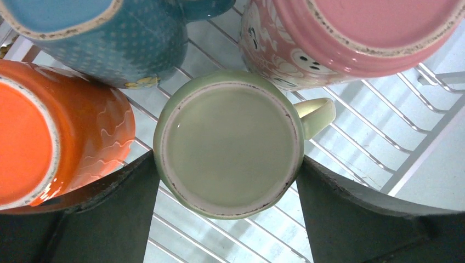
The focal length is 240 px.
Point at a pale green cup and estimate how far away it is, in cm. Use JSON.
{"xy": [229, 144], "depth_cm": 11.6}
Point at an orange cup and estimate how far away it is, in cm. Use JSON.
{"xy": [60, 142], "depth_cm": 11.3}
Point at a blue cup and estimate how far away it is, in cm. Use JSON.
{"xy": [109, 38], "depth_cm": 10.2}
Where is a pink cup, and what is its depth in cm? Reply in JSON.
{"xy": [357, 38], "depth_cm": 8.7}
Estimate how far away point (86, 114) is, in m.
0.130
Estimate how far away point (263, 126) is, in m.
0.115
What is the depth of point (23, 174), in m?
0.114
